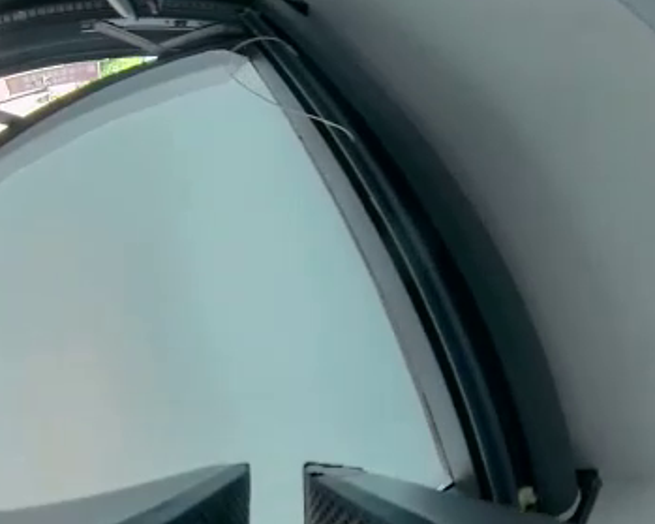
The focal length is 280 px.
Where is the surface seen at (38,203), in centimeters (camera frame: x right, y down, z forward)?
(-44.8, -12.3, 32.1)

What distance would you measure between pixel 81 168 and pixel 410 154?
480 mm

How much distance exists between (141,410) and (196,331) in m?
0.11

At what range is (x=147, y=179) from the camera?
0.37 m

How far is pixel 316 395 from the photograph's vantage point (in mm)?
280

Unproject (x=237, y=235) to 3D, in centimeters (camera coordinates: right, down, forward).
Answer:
(-11.1, -3.6, 34.8)

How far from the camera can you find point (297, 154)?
42.6 centimetres

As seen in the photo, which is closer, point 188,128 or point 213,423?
point 213,423

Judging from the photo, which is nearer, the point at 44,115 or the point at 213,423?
the point at 213,423

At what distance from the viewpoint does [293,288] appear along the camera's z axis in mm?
330

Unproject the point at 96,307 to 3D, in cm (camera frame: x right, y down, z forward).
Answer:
(-27.8, 4.3, 27.2)

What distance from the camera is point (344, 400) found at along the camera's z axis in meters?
0.28

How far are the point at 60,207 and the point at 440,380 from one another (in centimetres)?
55.8

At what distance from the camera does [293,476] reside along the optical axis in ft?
0.77

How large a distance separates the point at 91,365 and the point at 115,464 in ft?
0.39

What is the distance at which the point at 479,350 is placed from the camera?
228 mm

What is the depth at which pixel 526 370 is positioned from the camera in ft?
0.72

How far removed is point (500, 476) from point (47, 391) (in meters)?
0.49

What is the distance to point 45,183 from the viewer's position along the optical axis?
34.0 cm

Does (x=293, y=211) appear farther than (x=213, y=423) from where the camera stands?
Yes

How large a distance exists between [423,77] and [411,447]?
425 millimetres
